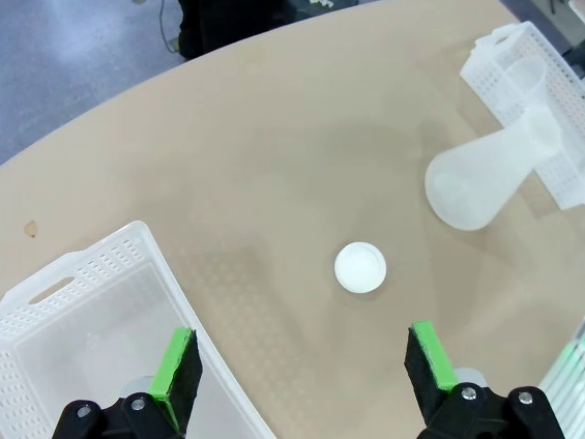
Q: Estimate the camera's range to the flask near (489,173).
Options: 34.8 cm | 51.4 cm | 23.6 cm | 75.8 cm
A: 34.8 cm
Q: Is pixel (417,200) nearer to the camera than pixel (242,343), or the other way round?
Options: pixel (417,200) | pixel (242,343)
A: pixel (242,343)
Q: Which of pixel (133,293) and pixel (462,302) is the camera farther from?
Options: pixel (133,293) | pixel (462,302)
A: pixel (462,302)
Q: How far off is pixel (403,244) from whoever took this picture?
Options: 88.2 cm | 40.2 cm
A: 40.2 cm
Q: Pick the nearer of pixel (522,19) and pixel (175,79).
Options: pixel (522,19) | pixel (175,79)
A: pixel (175,79)
